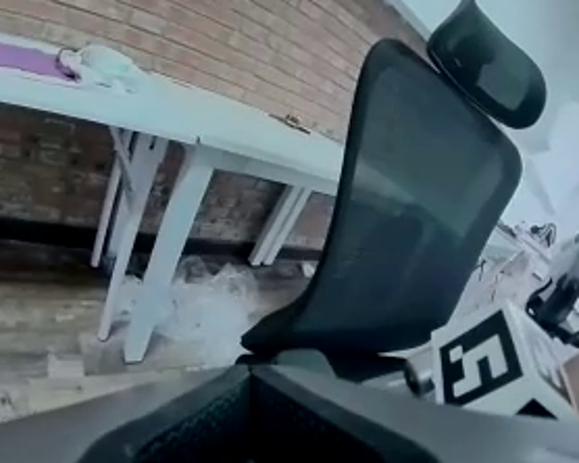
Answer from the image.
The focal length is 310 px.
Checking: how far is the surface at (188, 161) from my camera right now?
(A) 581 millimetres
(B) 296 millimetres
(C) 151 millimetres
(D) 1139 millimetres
(A)
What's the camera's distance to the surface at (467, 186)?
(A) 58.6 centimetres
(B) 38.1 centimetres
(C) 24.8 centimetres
(A)
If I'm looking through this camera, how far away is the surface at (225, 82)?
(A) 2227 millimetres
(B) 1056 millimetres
(B)
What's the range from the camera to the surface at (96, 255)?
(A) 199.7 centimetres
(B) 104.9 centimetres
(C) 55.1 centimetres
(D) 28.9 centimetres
(B)
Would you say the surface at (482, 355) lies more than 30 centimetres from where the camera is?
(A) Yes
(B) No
(B)
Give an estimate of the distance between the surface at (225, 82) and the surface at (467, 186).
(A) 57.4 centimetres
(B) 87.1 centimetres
(B)
